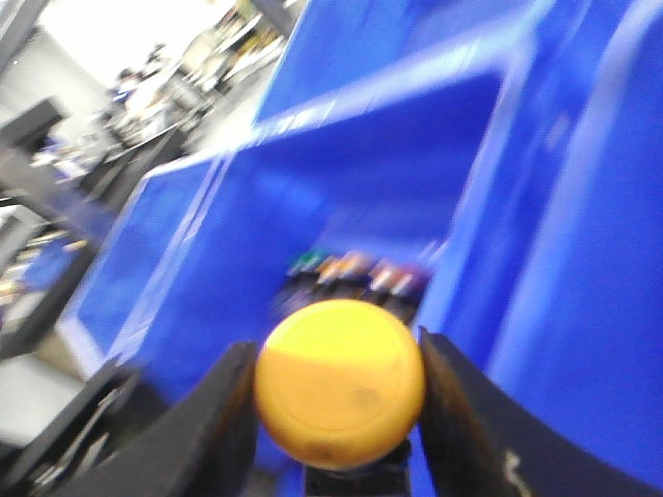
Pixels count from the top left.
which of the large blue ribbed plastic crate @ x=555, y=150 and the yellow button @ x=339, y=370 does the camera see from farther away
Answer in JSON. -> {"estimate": "large blue ribbed plastic crate"}
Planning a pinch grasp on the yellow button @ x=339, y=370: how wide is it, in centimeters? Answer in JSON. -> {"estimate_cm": 3.0}
